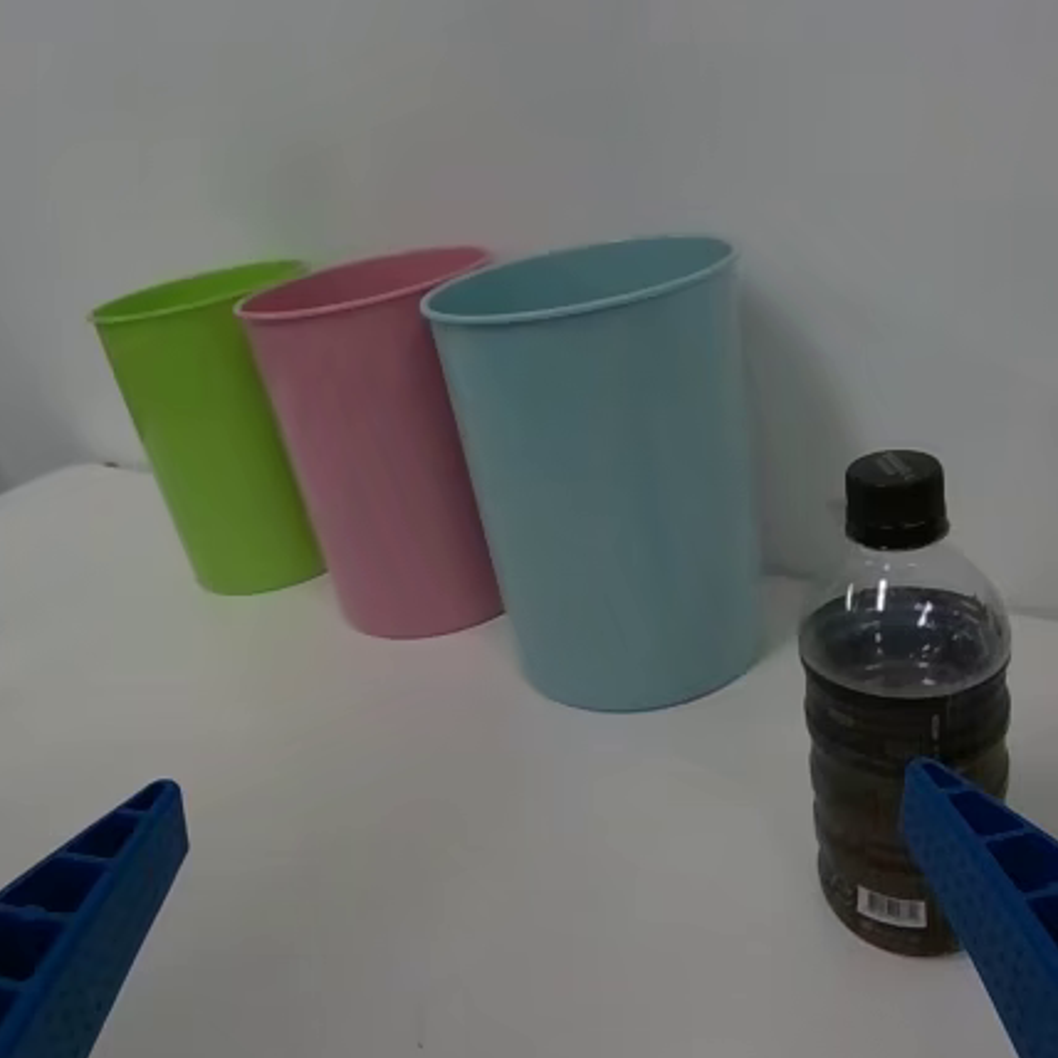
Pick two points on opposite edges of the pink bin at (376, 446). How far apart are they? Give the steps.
Real size ≈ 25.5 cm
Opposite edges: (362, 260), (375, 636)
Size in pixels = √((375 − 362)² + (636 − 260)²) = 376 px
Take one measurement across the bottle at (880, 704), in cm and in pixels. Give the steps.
Real size ≈ 6.5 cm
Opposite edges: (804, 704), (1009, 704)
Size in pixels = 1009 − 804 = 205 px
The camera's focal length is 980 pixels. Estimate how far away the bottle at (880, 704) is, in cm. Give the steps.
Depth = focal length × real size / size in pixels = 980 × 6.5 / 205 = 31.1 cm
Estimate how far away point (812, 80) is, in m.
0.471
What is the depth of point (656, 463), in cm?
45.7
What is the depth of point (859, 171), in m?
0.476
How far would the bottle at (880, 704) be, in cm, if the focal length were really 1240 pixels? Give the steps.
Depth = focal length × real size / size in pixels = 1240 × 6.5 / 205 = 39.3 cm
